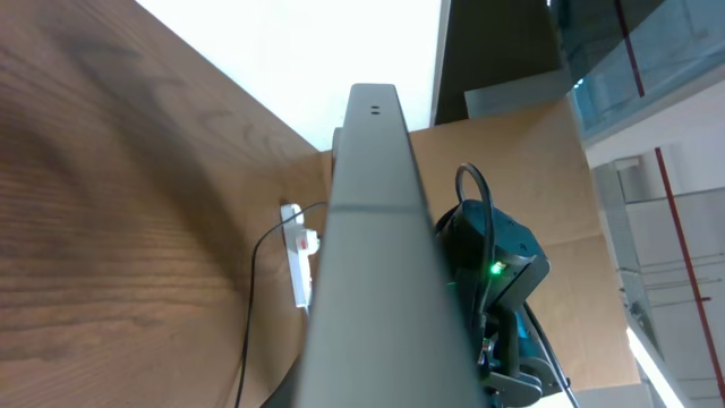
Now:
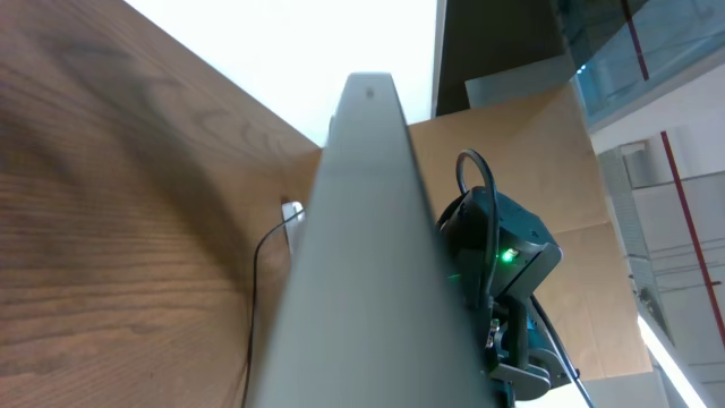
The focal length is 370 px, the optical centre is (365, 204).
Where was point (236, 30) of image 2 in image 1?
[243, 33]
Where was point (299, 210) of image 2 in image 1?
[298, 212]
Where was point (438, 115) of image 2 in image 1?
[437, 123]
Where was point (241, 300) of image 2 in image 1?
[238, 299]
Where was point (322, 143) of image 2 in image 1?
[321, 148]
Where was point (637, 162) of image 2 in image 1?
[631, 177]
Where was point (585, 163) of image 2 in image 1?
[579, 176]
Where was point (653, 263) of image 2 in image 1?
[644, 277]
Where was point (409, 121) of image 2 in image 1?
[410, 131]
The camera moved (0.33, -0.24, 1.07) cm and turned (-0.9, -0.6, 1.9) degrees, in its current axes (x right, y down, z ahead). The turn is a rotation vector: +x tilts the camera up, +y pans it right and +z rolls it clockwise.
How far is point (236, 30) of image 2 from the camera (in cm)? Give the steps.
Match in image 1: (243, 33)
Lens distortion: small
Without the rotation = (243, 33) rotated by (0.9, 0.6, -1.9) degrees = (241, 31)
Parallax in x = 241 - 236 = 5 px, too small to triangulate
Depth ~ 49.7 cm
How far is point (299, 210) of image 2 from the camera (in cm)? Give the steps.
Match in image 1: (298, 212)
Lens distortion: small
Without the rotation = (298, 212) rotated by (0.9, 0.6, -1.9) degrees = (302, 208)
Parallax in x = 302 - 299 = 3 px, too small to triangulate
Depth ~ 75.0 cm
